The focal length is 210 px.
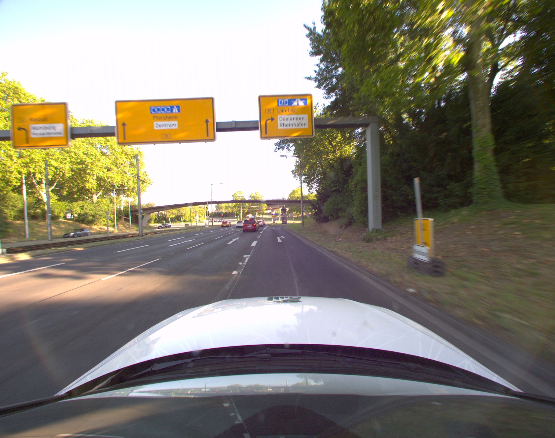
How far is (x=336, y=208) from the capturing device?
1934cm

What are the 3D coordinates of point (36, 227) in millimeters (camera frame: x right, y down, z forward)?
(-42168, 1569, 35747)

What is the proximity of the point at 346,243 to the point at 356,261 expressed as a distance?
135 inches

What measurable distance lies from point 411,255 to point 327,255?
12.1 ft

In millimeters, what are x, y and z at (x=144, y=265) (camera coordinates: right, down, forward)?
(-5072, 1753, 7699)

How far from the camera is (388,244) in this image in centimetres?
821

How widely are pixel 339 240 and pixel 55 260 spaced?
551 inches

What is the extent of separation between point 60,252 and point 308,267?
14558mm

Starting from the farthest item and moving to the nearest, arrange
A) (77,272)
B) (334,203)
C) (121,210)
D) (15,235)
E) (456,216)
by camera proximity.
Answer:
(121,210) > (15,235) > (334,203) > (456,216) > (77,272)

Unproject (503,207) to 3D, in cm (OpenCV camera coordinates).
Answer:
(742, -36, 695)

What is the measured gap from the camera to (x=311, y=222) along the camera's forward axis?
30.2m

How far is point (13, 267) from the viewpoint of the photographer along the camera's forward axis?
831 cm

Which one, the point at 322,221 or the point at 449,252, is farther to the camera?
the point at 322,221

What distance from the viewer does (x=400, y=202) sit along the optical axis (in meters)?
10.7

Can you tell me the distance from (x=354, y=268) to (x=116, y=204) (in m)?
62.2

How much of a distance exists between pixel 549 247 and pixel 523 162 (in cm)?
646

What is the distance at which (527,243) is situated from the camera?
190 inches

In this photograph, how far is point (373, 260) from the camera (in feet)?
20.6

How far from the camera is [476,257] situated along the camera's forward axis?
5.00m

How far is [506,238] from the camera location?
5377mm

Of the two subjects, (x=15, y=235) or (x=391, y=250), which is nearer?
(x=391, y=250)

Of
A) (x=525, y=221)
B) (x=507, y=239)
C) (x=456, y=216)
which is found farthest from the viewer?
(x=456, y=216)

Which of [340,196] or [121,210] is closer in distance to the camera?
[340,196]
